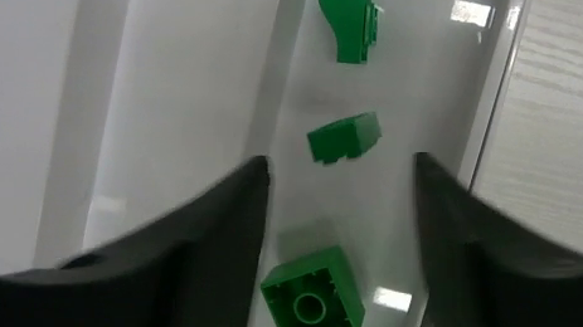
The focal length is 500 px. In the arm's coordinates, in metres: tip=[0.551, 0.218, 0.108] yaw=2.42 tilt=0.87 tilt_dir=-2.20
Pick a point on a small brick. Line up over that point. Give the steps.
Small brick: at (344, 137)
Going straight down, the gripper lands at: (347, 159)
Offset right in the picture ≈ 0.000 m
Offset up in the picture ≈ 0.008 m
Picture right, in the arm's axes = (cos(yaw), sin(yaw)) = (cos(2.42), sin(2.42)) = (-0.751, 0.661)
Picture up, in the arm's axes = (-sin(yaw), cos(yaw)) = (-0.661, -0.751)
Move = offset right × picture right + offset up × picture up = 0.000 × (-0.751, 0.661) + 0.008 × (-0.661, -0.751) = (-0.005, -0.006) m
Target = tip + move = (0.551, 0.218) + (-0.005, -0.006) = (0.546, 0.212) m
Length of the move = √((-0.005)² + (-0.006)²) = 0.008 m
Already lined up (within 0.02 m)? 0.008 < 0.02, so yes
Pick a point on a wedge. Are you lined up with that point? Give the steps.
Wedge: at (351, 22)
Going straight down, the gripper lands at: (347, 159)
Offset right in the picture ≈ -0.002 m
Offset up in the picture ≈ 0.049 m
Picture right, in the arm's axes = (cos(yaw), sin(yaw)) = (cos(2.42), sin(2.42)) = (-0.751, 0.661)
Picture up, in the arm's axes = (-sin(yaw), cos(yaw)) = (-0.661, -0.751)
Move = offset right × picture right + offset up × picture up = -0.002 × (-0.751, 0.661) + 0.049 × (-0.661, -0.751) = (-0.031, -0.038) m
Target = tip + move = (0.551, 0.218) + (-0.031, -0.038) = (0.520, 0.180) m
Length of the move = √((-0.031)² + (-0.038)²) = 0.049 m
Lined up (within 0.02 m)? 0.049 ≥ 0.02, so no
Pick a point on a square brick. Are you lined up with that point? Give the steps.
Square brick: at (311, 304)
Going straight down, the gripper lands at: (347, 159)
Offset right in the picture ≈ -0.021 m
Offset up in the picture ≈ -0.064 m
Picture right, in the arm's axes = (cos(yaw), sin(yaw)) = (cos(2.42), sin(2.42)) = (-0.751, 0.661)
Picture up, in the arm's axes = (-sin(yaw), cos(yaw)) = (-0.661, -0.751)
Move = offset right × picture right + offset up × picture up = -0.021 × (-0.751, 0.661) + (-0.064) × (-0.661, -0.751) = (0.058, 0.034) m
Target = tip + move = (0.551, 0.218) + (0.058, 0.034) = (0.609, 0.252) m
Length of the move = √(0.058² + 0.034²) = 0.067 m
Lined up (within 0.02 m)? 0.067 ≥ 0.02, so no
